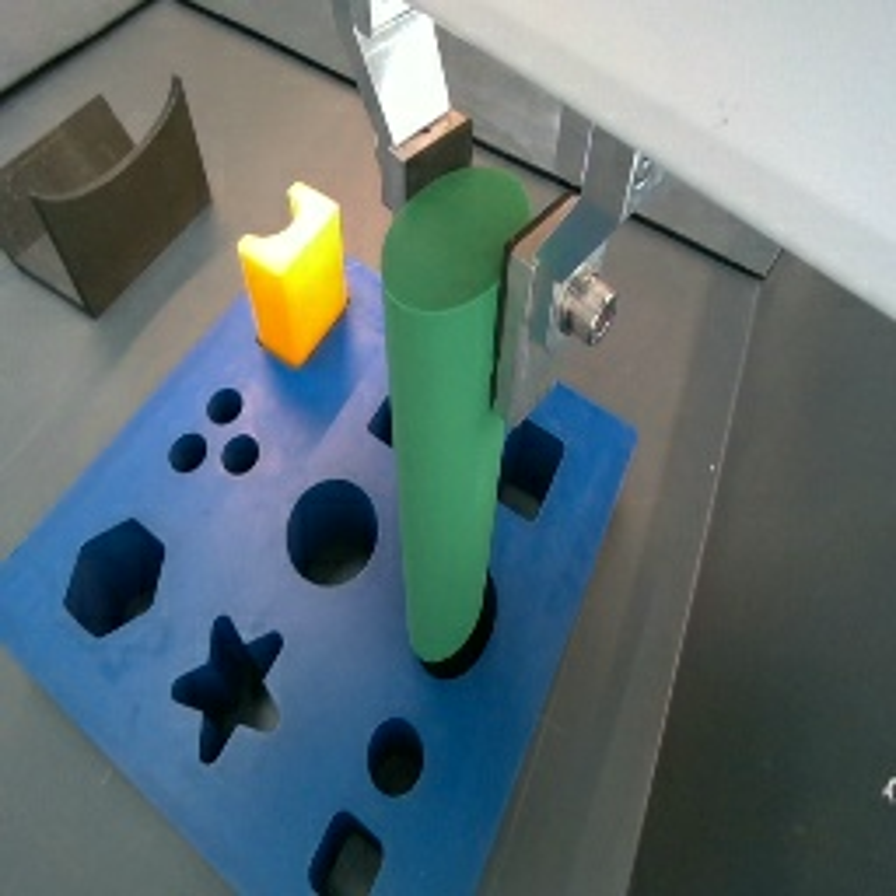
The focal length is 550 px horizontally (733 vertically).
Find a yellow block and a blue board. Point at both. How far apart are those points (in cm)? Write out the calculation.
Yellow block: pixel (295, 278), depth ~ 27.3 cm
Blue board: pixel (215, 603), depth ~ 24.3 cm
Gap across the image ~ 11.9 cm
Depth gap = 27.3 - 24.3 = 3.0 cm
Straight-line distance = sqrt(gap across the image**2 + depth gap**2) = sqrt(11.9**2 + 3.0**2) = 12.3 cm
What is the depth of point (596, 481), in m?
0.279
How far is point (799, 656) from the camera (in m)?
0.218
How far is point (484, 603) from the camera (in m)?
0.273
